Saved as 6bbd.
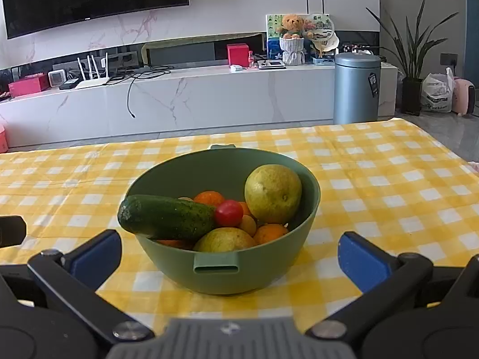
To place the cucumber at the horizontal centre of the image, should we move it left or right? right
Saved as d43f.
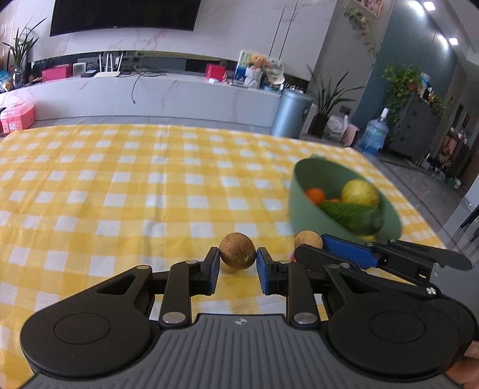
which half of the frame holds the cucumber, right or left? right
